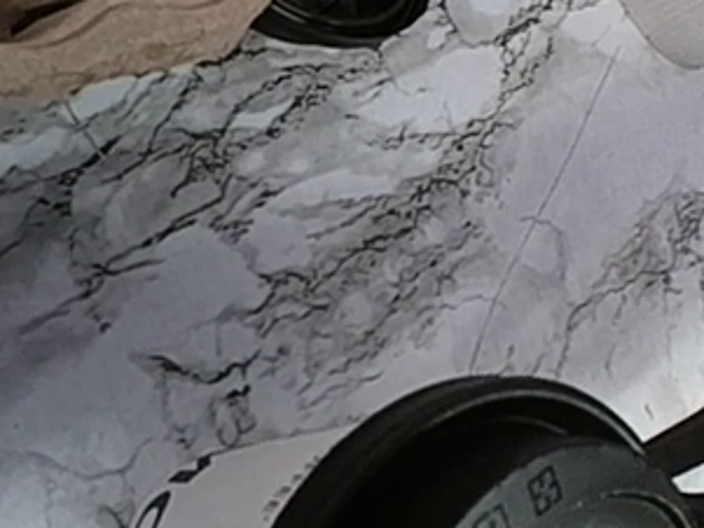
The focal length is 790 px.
The distance from the camera to the surface at [632, 108] is 336 mm.
The distance of the surface at [632, 108] from the surface at [167, 403] is about 245 mm.
Seen from the camera, the surface at [15, 24] lies at a depth of 181 mm.
